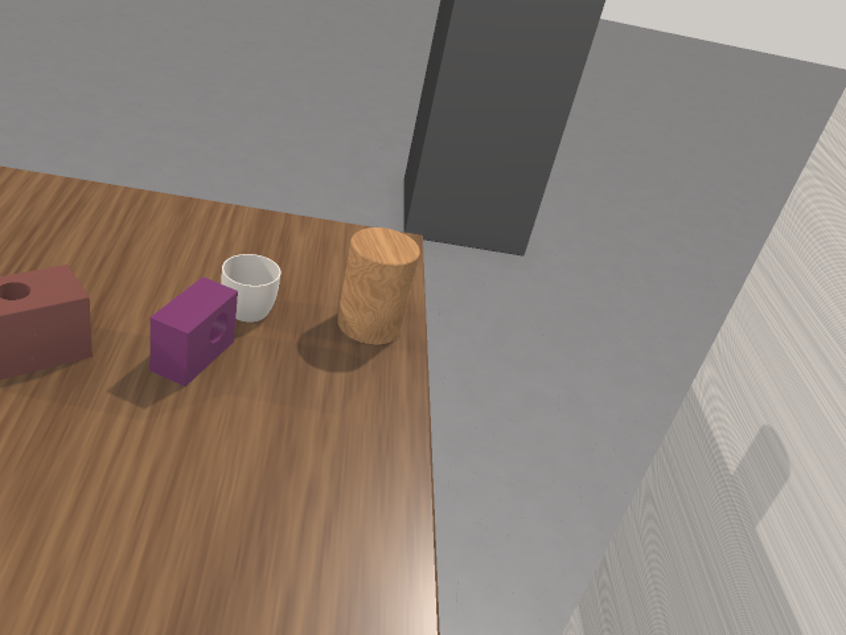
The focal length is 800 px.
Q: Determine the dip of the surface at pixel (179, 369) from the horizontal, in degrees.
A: 90
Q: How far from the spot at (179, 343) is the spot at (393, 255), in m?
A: 0.173
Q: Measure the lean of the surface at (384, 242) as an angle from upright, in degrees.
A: 90
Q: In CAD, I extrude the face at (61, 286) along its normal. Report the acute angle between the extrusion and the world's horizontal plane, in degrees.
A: 90
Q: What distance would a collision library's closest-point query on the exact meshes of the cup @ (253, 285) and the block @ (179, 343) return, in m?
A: 0.019
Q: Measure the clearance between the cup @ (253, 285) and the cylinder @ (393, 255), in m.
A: 0.051
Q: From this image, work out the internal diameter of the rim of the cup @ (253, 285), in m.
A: 0.044
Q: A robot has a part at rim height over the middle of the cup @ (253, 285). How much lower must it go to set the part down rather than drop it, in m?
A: 0.037
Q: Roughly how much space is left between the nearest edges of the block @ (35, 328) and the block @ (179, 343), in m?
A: 0.043
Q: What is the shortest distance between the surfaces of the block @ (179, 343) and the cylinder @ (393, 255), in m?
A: 0.089
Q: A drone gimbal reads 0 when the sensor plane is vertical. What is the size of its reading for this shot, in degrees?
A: 35
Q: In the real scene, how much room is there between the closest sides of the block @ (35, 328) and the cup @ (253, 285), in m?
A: 0.106
